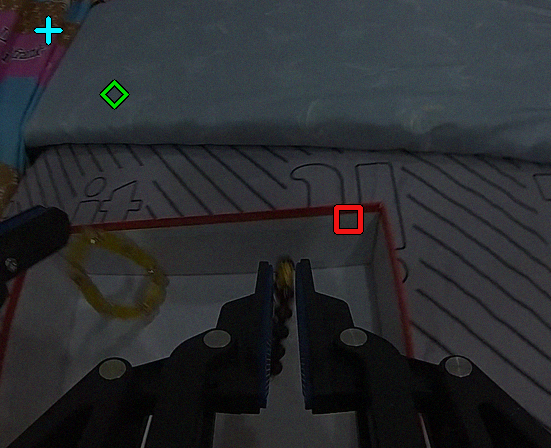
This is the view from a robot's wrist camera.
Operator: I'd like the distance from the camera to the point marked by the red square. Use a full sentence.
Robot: Looking through the camera, the point marked by the red square is about 17.6 cm away.
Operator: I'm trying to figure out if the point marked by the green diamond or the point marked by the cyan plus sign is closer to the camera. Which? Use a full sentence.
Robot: Looking at the point marked by the green diamond and the point marked by the cyan plus sign, the camera sits closer to the point marked by the green diamond.
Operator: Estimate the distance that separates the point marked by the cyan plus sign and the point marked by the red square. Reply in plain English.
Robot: Straight-line distance, the point marked by the cyan plus sign to the point marked by the red square: 58.4 cm.
